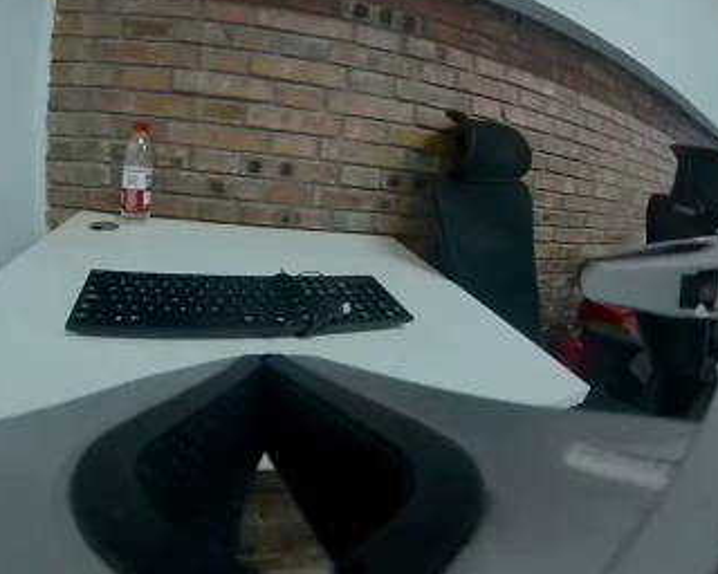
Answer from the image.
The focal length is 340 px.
How much farther into the scene does point (553, 70) lie than the keyboard at (234, 299)? 20.1 inches
What's nearer the camera in this picture, point (562, 189) or point (52, 63)? point (52, 63)
what depth is point (535, 397) at 16.4 inches
Tell me: point (158, 321) or point (310, 232), which is nearer the camera? point (158, 321)
Taking 16 inches as the threshold, is point (463, 196) beyond it from the camera? Write 1 for yes and 0 for no. 1
What is the true 3D distance from the keyboard at (234, 299) to point (310, 232)? 17.0 inches
What's the straight distance from point (463, 196) over to point (158, 321)? 25.4 inches
